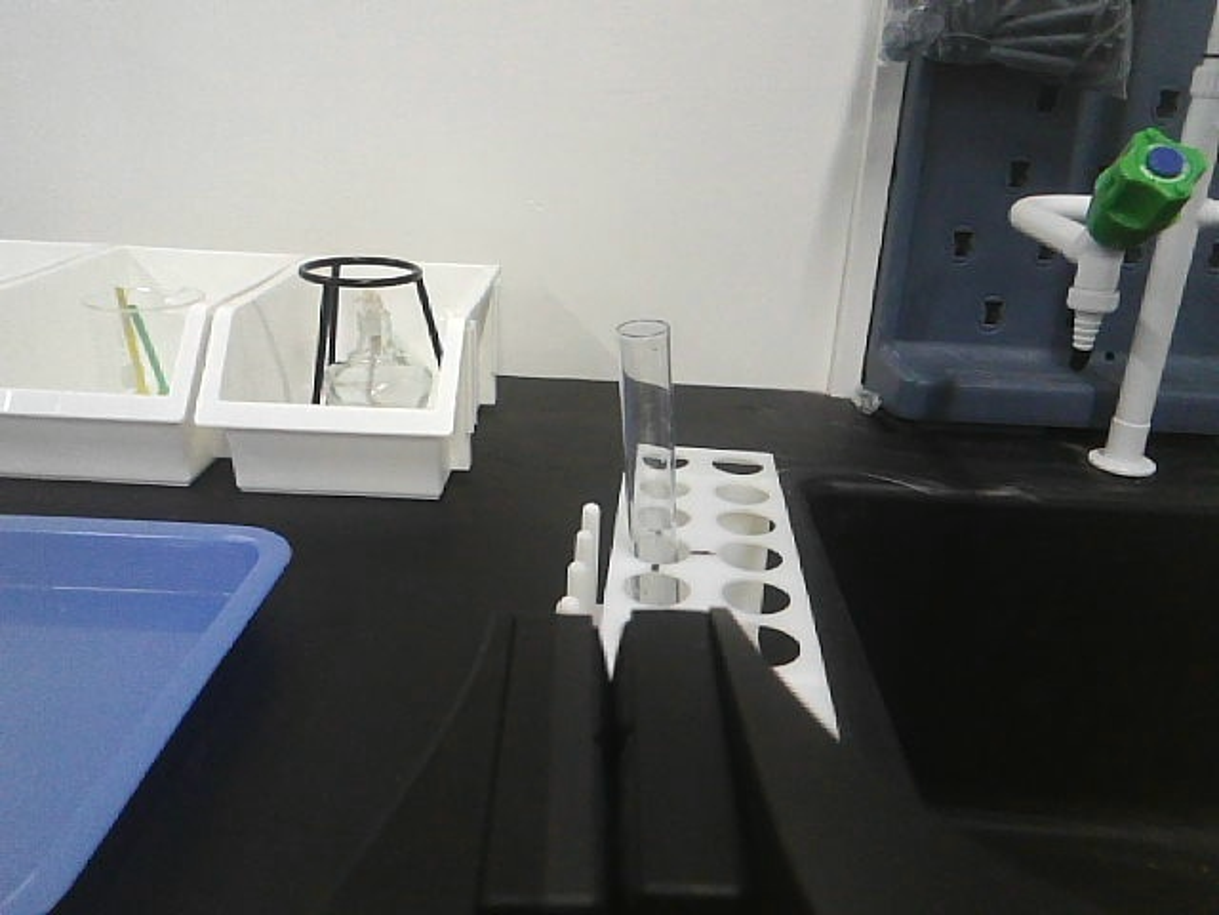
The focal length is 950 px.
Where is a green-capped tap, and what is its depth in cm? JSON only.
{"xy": [1145, 189], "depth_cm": 44.5}
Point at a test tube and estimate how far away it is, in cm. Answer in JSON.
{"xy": [644, 386], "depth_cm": 31.8}
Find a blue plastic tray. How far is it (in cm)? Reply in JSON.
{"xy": [120, 610], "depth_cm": 46.6}
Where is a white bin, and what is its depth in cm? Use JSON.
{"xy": [290, 443], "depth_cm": 58.0}
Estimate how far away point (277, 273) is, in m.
0.722
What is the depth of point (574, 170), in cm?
78.6
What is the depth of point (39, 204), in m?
0.816
